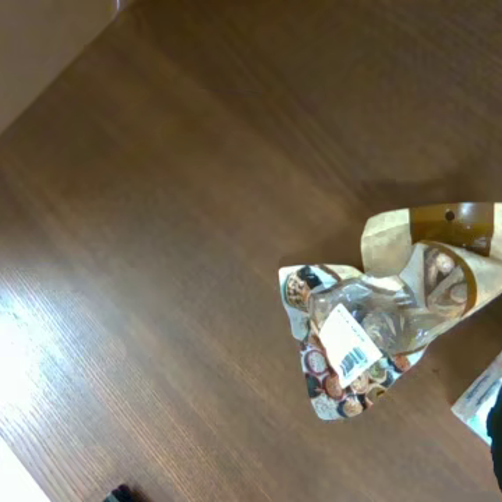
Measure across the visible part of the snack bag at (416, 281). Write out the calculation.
Actual span ≈ 10.6 cm
Edges: (379, 215), (444, 330)
Span in the image = sqrt((444 - 379)^2 + (330 - 215)^2) = 132 px
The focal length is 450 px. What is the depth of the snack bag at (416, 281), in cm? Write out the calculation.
Distance from the camera = focal length * actual span / span in the image = 450 * 10.6 / 132 = 36.1 cm
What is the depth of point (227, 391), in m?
0.401
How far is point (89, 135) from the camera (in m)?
0.471
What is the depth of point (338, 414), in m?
0.309
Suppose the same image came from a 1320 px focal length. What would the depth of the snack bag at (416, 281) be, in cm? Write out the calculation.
Distance from the camera = focal length * actual span / span in the image = 1320 * 10.6 / 132 = 106.0 cm
